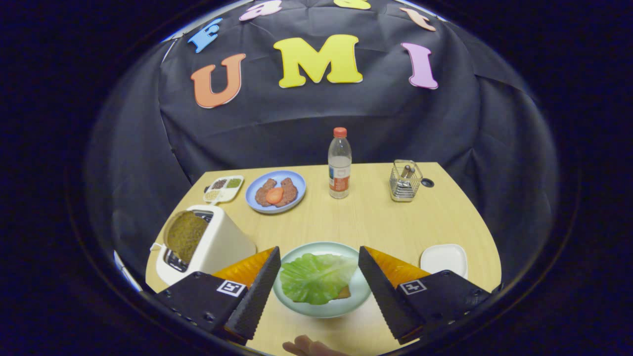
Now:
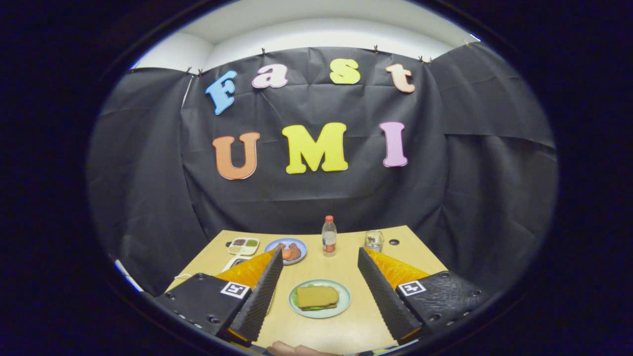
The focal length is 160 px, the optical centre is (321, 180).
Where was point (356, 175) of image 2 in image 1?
[374, 90]
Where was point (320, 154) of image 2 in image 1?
[324, 64]
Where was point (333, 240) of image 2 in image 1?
[345, 170]
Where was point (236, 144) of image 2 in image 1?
[217, 69]
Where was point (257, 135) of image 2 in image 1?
[242, 55]
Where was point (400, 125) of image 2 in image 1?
[426, 50]
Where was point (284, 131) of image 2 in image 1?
[276, 45]
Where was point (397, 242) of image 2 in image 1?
[431, 183]
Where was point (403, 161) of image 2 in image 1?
[433, 84]
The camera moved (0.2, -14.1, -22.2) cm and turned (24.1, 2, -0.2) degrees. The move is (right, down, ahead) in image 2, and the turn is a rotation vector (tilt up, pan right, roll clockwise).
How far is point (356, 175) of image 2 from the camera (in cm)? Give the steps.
In image 1: (374, 90)
Lens distortion: too large to triangulate
Depth by eye: about 91.1 cm
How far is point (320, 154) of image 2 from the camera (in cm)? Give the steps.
In image 1: (324, 64)
Lens distortion: too large to triangulate
Depth by eye: about 89.1 cm
